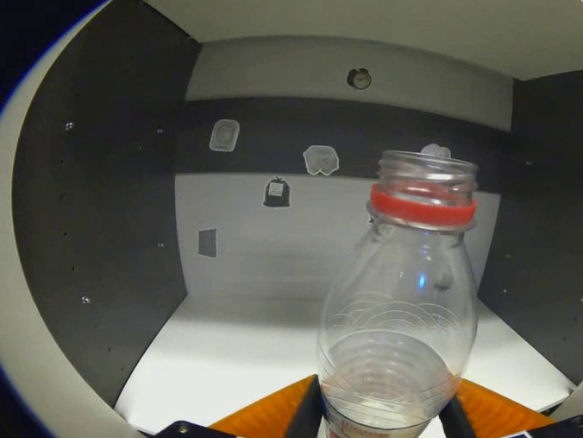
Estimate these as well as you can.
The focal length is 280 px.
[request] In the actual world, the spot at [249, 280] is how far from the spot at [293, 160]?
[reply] Close to 21.0 cm.
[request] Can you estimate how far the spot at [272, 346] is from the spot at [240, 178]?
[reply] It's about 24.8 cm.
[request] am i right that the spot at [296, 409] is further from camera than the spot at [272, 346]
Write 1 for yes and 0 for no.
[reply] 0
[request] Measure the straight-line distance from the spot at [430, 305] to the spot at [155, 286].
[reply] It comes to 34.4 cm.
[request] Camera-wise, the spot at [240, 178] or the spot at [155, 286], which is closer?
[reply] The spot at [155, 286] is nearer the lens.
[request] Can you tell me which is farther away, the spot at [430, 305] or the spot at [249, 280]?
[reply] It would be the spot at [249, 280].
